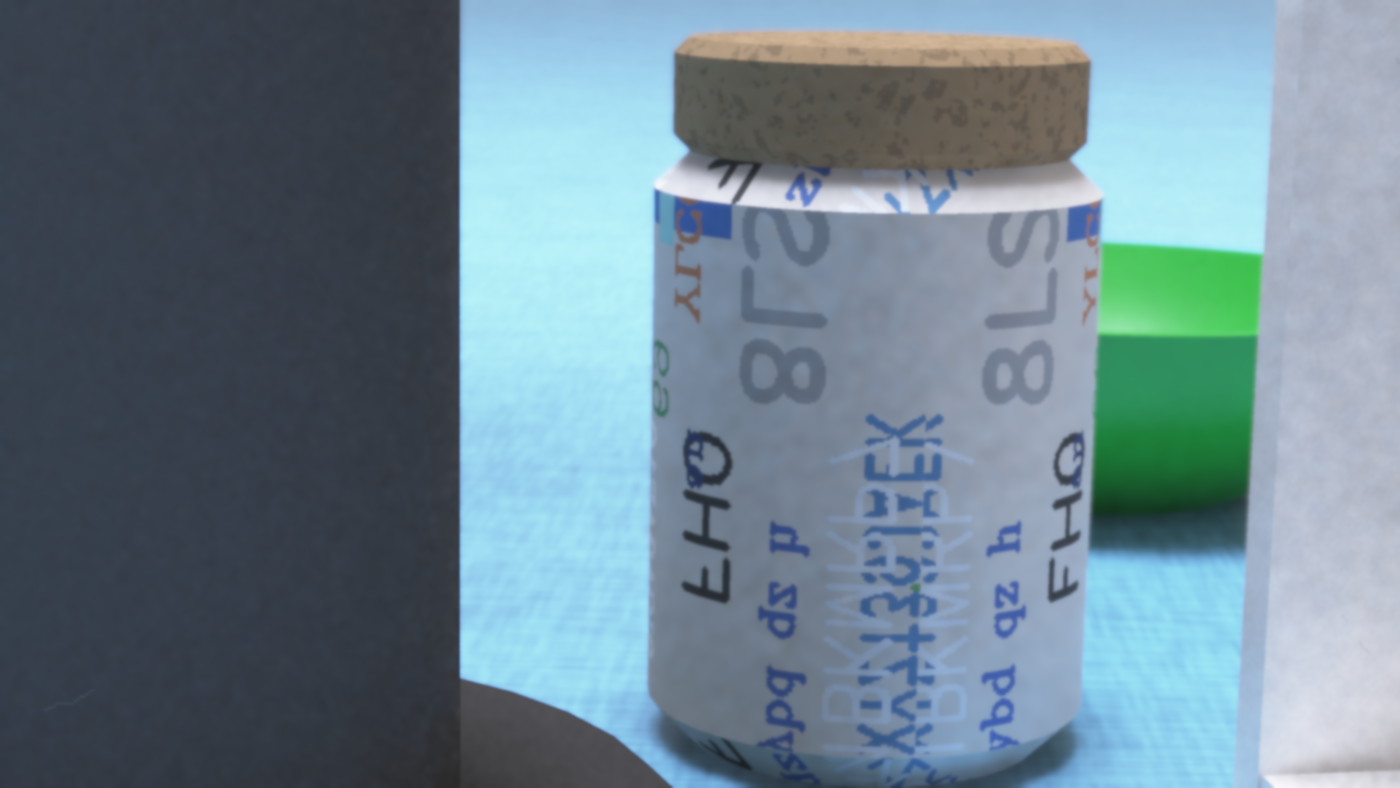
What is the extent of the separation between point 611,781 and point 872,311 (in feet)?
0.340

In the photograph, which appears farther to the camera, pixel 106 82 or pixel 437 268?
pixel 437 268

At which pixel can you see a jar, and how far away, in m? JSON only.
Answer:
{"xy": [872, 402], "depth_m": 0.324}

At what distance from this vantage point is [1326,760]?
12.72 inches

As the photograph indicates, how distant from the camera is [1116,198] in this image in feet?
3.545

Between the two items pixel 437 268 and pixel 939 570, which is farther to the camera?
pixel 939 570

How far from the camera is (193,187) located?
187 mm

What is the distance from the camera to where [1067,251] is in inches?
13.06

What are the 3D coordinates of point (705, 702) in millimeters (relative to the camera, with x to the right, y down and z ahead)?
(1, 41, 341)

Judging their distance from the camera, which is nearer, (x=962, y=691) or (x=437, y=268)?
(x=437, y=268)

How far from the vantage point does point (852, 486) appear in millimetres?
326

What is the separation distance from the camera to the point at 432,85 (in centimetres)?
20.6

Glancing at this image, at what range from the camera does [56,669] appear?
0.190 m

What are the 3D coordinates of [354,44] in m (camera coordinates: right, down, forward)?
(-0.026, -0.026, 0.195)

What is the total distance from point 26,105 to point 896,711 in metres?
0.177

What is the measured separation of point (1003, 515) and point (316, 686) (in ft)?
0.488

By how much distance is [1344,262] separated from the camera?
1.022 ft

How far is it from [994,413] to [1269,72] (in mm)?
1790
